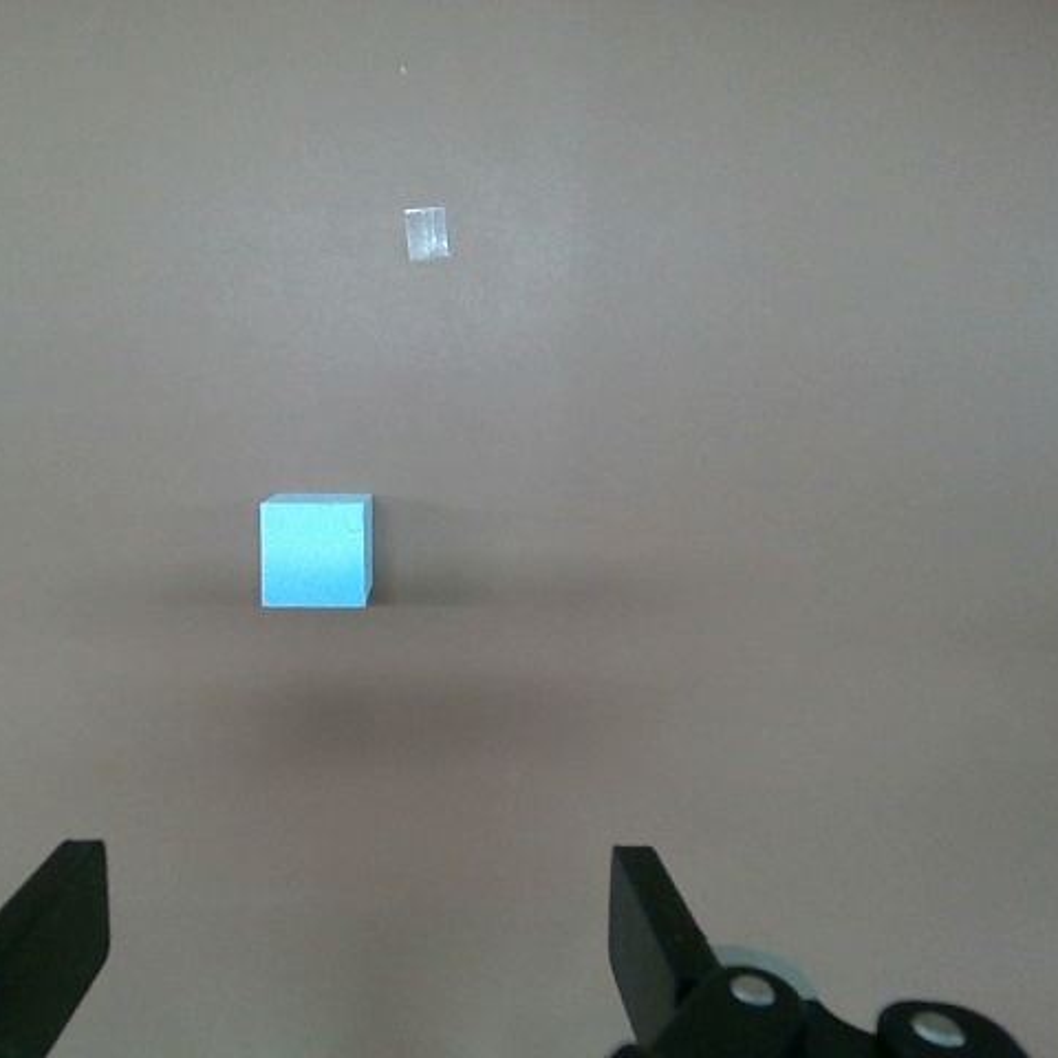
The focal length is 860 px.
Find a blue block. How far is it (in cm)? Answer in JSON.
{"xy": [314, 552], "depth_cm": 48.2}
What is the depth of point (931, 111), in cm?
49.1
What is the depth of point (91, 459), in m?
0.535
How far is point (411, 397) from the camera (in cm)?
52.5
